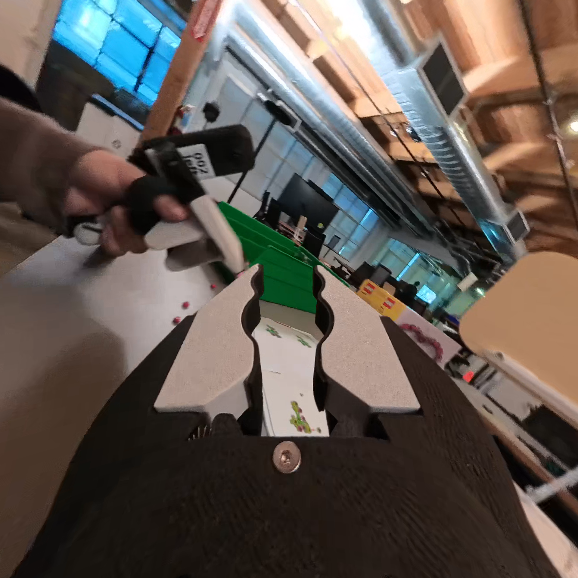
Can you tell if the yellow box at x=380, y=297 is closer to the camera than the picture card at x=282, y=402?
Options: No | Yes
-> No
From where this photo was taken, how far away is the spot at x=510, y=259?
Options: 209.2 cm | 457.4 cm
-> 457.4 cm
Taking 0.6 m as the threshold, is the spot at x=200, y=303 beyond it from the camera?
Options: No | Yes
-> No
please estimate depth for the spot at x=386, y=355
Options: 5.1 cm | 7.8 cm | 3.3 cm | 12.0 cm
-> 7.8 cm
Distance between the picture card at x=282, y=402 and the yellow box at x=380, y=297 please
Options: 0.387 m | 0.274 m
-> 0.387 m
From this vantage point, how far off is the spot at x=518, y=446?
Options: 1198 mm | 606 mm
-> 1198 mm
